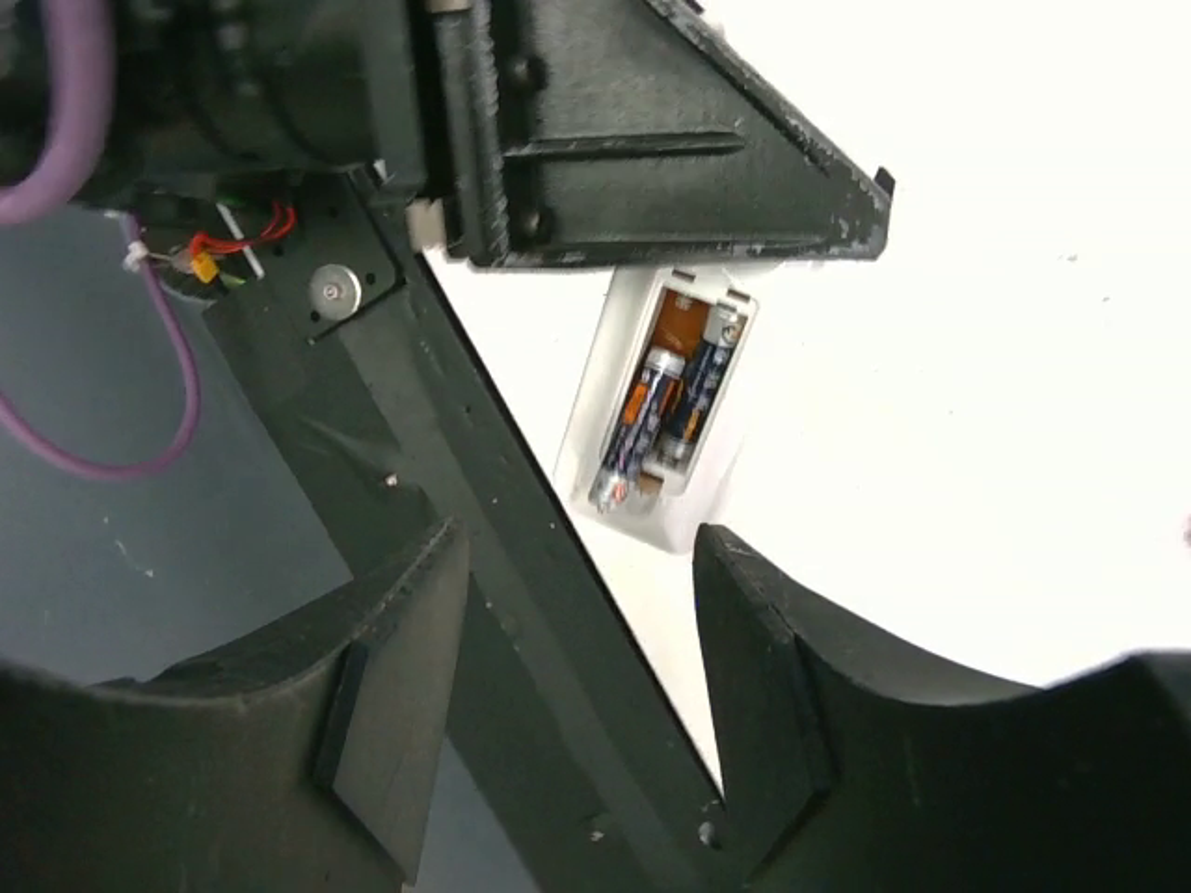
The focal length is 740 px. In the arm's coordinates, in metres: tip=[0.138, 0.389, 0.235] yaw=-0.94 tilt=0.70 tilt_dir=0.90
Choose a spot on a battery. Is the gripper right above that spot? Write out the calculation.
Battery: pixel (642, 413)
Going straight down, the gripper lands at: (618, 481)
Gap right in the picture ≈ 0.007 m
Gap up in the picture ≈ 0.018 m
Picture right, in the arm's axes = (cos(yaw), sin(yaw)) = (cos(-0.94), sin(-0.94)) = (0.590, -0.808)
Picture up, in the arm's axes = (-sin(yaw), cos(yaw)) = (0.808, 0.590)
Move = gap right × picture right + gap up × picture up = 0.007 × (0.590, -0.808) + 0.018 × (0.808, 0.590) = (0.019, 0.005) m
Target = tip + move = (0.138, 0.389) + (0.019, 0.005) = (0.157, 0.394) m
Length of the move = √(0.019² + 0.005²) = 0.01965 m
Lined up (within 0.02 m)? 0.01965 < 0.02, so yes
